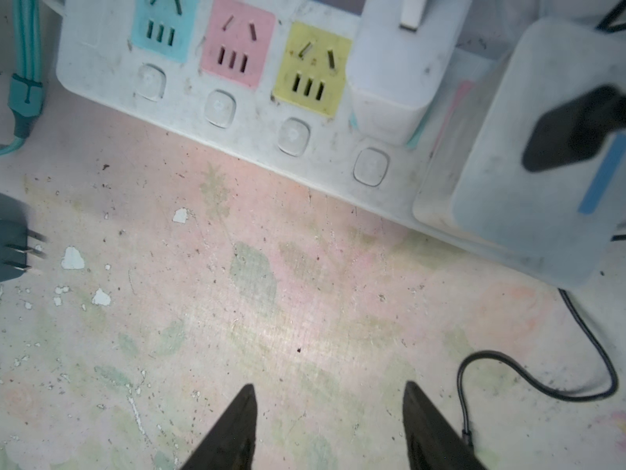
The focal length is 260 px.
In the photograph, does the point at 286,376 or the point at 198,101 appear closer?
the point at 198,101

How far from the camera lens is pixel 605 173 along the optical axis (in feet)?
0.369

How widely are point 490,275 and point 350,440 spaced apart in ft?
0.463

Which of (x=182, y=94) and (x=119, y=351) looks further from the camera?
(x=119, y=351)

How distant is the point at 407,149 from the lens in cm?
12.8

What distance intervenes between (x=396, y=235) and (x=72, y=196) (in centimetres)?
23.6

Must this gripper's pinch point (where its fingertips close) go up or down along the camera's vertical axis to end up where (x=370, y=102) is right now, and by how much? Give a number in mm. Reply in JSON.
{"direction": "up", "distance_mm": 95}

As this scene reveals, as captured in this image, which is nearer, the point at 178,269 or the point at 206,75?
the point at 206,75

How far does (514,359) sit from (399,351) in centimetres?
6.9

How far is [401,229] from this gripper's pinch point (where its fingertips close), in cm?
10.2

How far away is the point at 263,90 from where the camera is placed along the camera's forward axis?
139 millimetres

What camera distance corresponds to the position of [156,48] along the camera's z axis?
0.148 m

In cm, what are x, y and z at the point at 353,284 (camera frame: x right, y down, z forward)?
(2.7, 3.1, 17.1)

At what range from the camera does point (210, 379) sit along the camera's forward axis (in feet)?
0.652

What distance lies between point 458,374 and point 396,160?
131 millimetres

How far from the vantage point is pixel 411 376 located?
169 mm

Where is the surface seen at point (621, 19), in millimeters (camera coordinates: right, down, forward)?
(157, -102, 131)

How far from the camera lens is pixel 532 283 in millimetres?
150

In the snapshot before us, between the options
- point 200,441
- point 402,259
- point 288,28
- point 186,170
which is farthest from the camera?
point 200,441

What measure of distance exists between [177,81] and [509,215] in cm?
16.4

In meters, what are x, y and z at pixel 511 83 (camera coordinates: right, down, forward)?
(0.054, -0.038, 0.070)

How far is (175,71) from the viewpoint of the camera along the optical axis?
147 mm

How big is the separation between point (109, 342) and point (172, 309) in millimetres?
65

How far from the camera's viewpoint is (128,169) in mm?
194

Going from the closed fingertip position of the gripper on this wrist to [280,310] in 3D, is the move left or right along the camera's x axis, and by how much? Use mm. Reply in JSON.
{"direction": "left", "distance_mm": 26}

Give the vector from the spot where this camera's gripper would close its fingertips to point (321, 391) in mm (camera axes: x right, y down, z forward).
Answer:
(1, 49, 89)

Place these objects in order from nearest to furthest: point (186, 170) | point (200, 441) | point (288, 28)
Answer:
1. point (288, 28)
2. point (186, 170)
3. point (200, 441)
